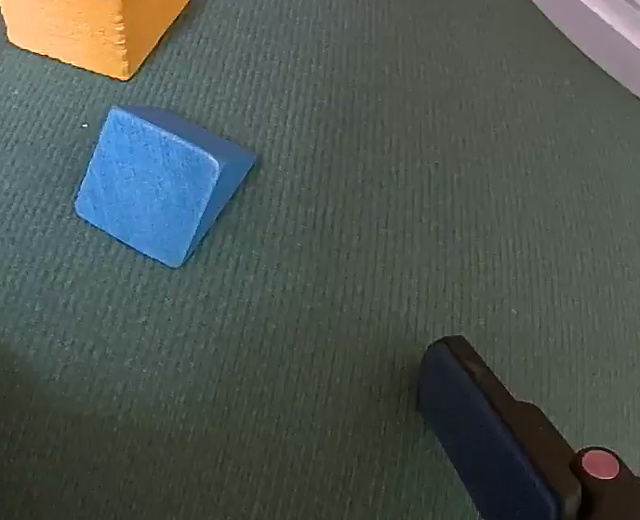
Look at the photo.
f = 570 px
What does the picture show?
A blue wedge-shaped block and part of an orange-yellow block sit on a dark green ribbed surface, with a dark gripper finger at the lower right and a pale curved object at the upper right.
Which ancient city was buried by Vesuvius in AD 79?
Pompeii
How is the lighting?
The lighting is soft and somewhat dim, with a darker shadow at the lower left.
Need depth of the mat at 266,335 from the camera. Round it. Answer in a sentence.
From the lens, the mat at 266,335 is about 12 centimetres away.
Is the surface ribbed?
Yes, it is.
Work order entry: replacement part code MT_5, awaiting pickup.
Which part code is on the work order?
The part code on the work order is MT_5.
